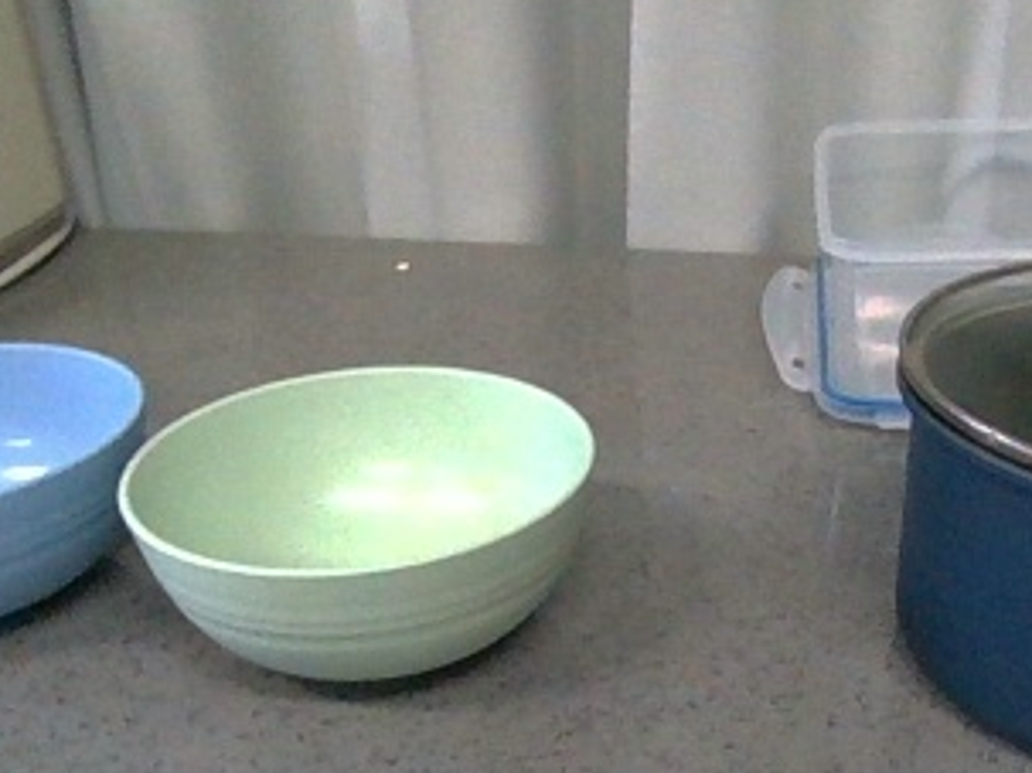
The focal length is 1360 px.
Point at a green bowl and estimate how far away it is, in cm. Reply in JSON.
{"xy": [355, 526], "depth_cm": 44.3}
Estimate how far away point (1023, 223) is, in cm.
70.6
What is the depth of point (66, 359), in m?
0.463
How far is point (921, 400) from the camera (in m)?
0.349
